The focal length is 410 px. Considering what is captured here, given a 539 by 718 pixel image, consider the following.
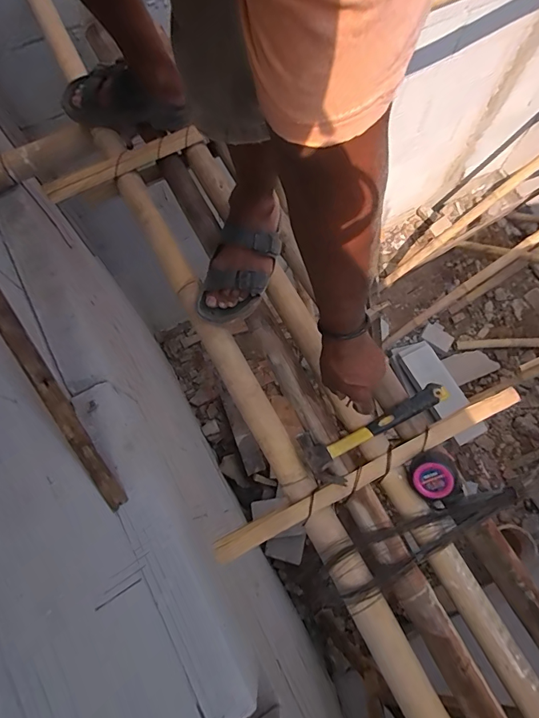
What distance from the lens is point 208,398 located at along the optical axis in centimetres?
295.5

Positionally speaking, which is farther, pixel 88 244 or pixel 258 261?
pixel 88 244

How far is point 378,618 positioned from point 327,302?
508mm

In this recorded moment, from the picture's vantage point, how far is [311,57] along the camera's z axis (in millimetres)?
197

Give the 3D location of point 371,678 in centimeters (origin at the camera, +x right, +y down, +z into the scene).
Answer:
(37.0, 116.1, 150.3)

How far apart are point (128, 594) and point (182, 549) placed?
138 millimetres

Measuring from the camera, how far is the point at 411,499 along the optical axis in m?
0.679

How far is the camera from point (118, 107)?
0.842 m

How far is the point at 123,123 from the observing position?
862 millimetres

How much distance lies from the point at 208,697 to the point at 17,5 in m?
1.544

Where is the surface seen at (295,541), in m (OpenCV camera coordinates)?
(0.153, 1.079, 2.444)

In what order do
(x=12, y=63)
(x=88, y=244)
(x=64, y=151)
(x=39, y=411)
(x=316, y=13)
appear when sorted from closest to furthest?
(x=316, y=13) → (x=39, y=411) → (x=64, y=151) → (x=12, y=63) → (x=88, y=244)

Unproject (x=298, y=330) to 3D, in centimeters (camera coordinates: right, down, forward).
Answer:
(5.3, -5.1, 75.3)

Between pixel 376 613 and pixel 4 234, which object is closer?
pixel 376 613

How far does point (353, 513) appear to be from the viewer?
675 mm

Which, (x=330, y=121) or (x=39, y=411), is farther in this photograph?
(x=39, y=411)

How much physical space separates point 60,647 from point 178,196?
784mm

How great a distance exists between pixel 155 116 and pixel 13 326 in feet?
1.790

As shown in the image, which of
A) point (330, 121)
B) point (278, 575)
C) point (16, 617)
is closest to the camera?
point (330, 121)

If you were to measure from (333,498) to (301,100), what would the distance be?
1.920 ft

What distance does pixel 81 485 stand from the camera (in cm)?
64.7

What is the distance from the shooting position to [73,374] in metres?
0.821

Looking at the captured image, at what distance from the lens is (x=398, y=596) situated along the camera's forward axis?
2.101 ft
